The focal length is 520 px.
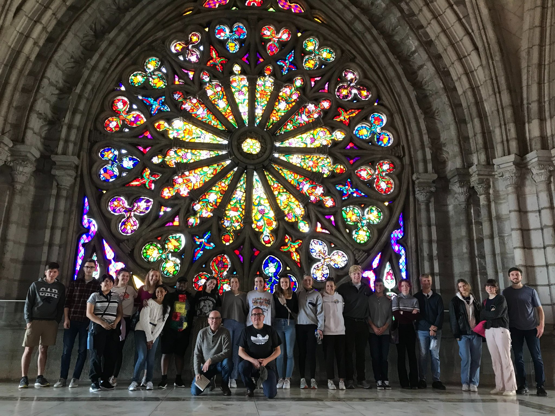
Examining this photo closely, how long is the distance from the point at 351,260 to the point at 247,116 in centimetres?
369

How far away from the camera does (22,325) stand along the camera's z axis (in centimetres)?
686

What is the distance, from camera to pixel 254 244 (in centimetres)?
1002

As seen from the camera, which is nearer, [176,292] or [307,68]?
[176,292]

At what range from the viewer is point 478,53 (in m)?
9.45

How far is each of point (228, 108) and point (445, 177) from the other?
15.1ft

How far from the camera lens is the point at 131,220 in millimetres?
9828

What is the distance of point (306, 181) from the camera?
10586 millimetres

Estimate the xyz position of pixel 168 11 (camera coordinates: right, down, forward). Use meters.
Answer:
(-2.22, -4.01, 10.66)

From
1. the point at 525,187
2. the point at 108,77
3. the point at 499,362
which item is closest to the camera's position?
the point at 499,362

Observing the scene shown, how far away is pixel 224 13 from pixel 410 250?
629 centimetres

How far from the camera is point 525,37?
9.07 metres

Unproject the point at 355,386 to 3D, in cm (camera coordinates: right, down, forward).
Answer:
(99, 225, 661)

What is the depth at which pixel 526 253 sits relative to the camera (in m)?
8.31

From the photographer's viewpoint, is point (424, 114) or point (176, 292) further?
point (424, 114)

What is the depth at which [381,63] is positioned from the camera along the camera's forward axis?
10711mm

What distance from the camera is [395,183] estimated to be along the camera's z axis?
10422mm

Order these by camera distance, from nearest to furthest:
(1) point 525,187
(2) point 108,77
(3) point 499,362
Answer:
(3) point 499,362 < (1) point 525,187 < (2) point 108,77

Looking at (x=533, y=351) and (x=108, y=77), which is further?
(x=108, y=77)

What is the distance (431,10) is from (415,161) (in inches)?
111

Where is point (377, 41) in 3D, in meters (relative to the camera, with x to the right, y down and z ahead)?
(2.05, -3.39, 10.66)

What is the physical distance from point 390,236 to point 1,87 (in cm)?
721

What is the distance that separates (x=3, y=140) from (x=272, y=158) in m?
4.84
